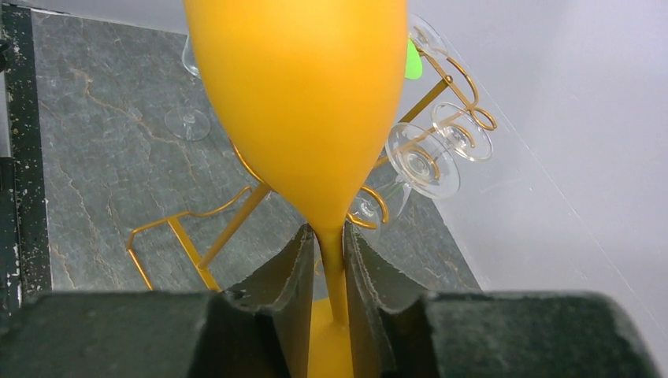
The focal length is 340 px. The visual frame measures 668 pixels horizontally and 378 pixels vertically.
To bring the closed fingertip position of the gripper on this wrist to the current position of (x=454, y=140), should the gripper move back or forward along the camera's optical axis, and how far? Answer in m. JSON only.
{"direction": "forward", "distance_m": 0.142}

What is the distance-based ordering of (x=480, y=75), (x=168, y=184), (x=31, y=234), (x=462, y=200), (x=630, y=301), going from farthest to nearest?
(x=462, y=200)
(x=480, y=75)
(x=630, y=301)
(x=168, y=184)
(x=31, y=234)

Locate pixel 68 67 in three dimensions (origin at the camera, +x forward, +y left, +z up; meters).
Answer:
(0.527, 0.412, 0.193)

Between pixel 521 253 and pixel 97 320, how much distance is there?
2.498 ft

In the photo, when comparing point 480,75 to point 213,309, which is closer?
point 213,309

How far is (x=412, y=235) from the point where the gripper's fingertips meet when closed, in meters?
0.59

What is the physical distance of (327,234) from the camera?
5.05 inches

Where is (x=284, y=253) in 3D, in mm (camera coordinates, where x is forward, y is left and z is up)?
(105, 15, -20)

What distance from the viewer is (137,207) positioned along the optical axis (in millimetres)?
466

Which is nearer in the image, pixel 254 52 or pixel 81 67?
pixel 254 52

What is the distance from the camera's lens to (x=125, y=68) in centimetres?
57.7

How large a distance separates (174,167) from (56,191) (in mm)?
149

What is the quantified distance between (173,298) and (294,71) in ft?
0.24

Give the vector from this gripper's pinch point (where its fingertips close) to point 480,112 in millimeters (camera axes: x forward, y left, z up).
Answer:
(224, -165, 103)

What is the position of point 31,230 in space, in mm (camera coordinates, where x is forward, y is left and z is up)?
(396, 353, -47)

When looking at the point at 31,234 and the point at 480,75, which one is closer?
the point at 31,234

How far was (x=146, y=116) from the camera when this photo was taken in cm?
54.8

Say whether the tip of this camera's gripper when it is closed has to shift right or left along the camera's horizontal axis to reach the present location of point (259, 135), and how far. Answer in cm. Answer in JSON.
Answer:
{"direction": "left", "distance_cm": 2.1}

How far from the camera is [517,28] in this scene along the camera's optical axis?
632 millimetres

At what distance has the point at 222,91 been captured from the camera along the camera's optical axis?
0.10m

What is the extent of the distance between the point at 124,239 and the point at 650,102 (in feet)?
2.53

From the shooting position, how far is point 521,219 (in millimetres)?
666

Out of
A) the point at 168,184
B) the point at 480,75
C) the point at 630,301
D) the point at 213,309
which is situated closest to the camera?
the point at 213,309

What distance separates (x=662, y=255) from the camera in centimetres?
51.1

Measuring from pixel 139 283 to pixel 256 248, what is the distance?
0.16 metres

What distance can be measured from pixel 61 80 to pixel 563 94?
0.82 m

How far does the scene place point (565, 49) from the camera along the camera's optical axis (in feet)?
1.90
